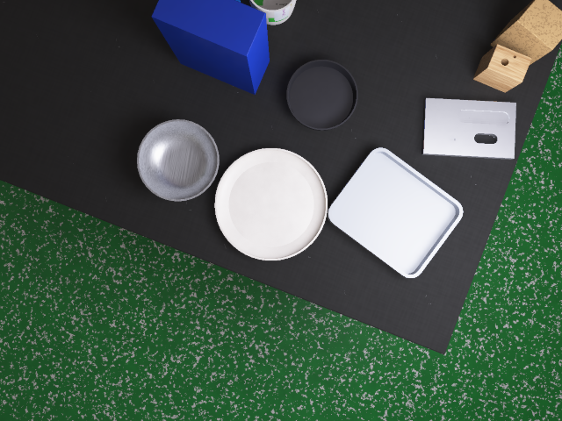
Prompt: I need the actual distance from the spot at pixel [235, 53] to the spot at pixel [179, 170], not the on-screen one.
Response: 0.247 metres

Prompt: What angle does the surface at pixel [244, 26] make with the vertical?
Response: 90°

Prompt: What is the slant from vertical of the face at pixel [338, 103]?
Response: 90°

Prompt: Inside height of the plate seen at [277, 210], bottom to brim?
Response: 0.012 metres

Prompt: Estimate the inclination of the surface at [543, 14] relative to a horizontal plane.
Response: 0°

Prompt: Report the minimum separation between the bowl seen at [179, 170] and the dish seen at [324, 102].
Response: 0.138 metres

